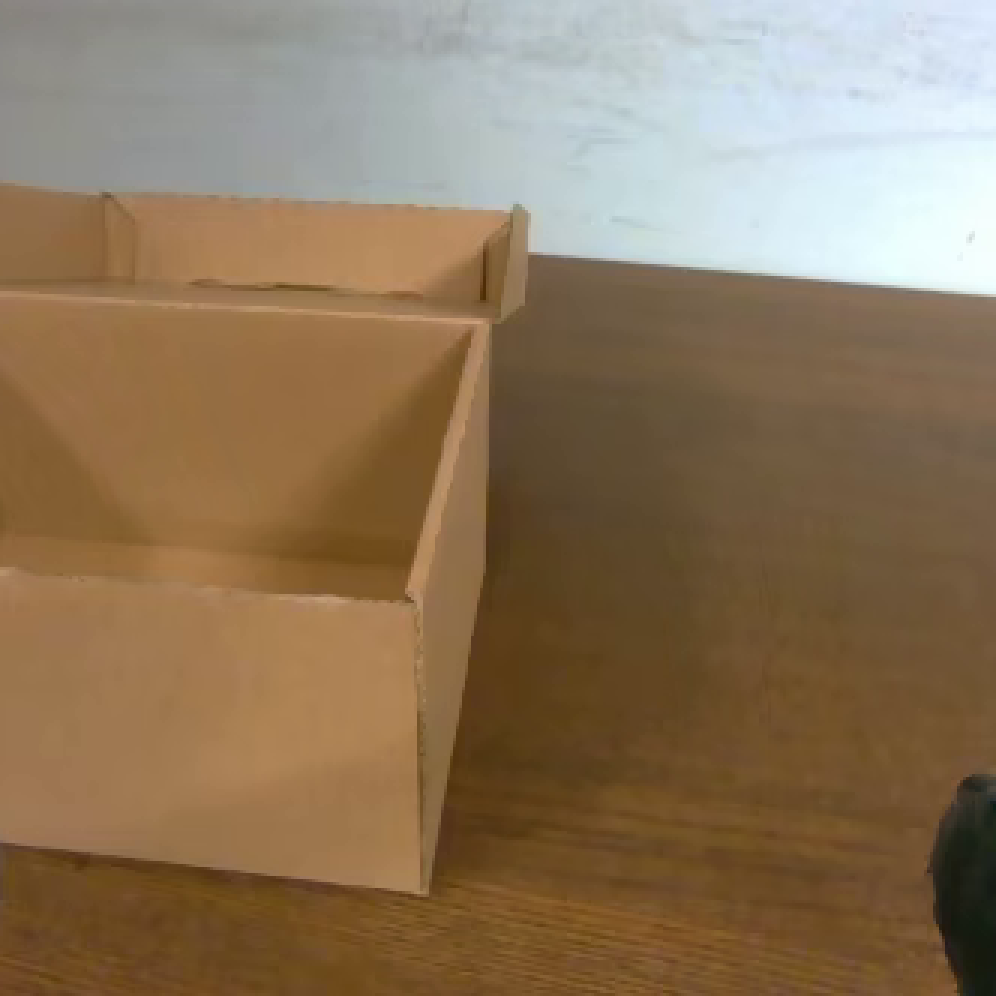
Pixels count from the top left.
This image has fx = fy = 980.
remaining end effector advance to the lid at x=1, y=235? Answer in cm. Roughly is fine. -> 30cm
How far do I shift left or right to line up with the lid? Answer in cm. Roughly is fine. -> left by 18cm
